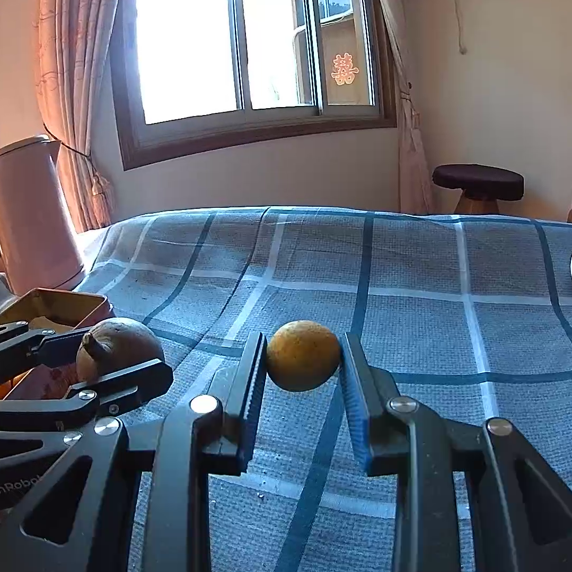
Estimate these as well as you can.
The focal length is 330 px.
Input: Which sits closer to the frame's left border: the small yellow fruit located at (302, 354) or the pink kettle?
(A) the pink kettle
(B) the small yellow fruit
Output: A
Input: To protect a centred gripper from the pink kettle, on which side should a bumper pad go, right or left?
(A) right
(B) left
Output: B
